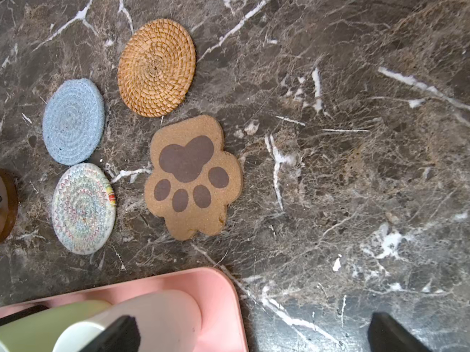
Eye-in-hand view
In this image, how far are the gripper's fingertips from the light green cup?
231 millimeters
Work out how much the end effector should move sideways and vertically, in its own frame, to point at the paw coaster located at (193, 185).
65 millimeters left; 22 millimeters down
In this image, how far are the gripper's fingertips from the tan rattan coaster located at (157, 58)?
288 millimeters
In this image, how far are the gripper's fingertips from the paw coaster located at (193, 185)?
183 millimeters
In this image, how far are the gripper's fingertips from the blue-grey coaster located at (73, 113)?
352 millimeters
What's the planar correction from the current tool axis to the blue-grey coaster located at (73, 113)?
237 millimeters left; 31 millimeters up
